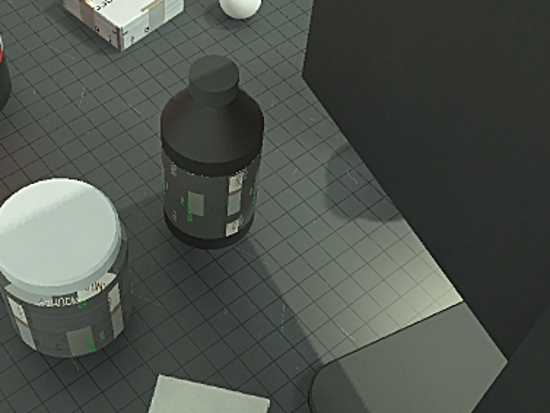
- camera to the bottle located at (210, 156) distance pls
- Approximately 20.7 inches.
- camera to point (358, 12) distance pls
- Approximately 18.8 inches.
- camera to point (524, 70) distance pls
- Approximately 14.6 inches.
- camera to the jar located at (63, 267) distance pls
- Approximately 19.0 inches.
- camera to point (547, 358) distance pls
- Approximately 15.2 inches.
